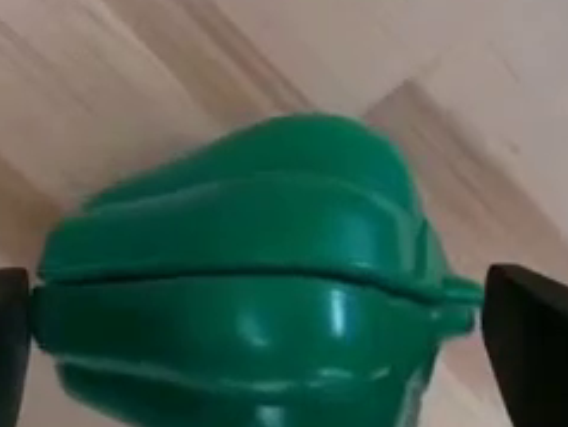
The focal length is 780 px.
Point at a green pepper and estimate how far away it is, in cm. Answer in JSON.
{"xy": [247, 304], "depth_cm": 8.8}
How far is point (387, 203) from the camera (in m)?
0.093
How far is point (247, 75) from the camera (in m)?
0.117
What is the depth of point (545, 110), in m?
0.116
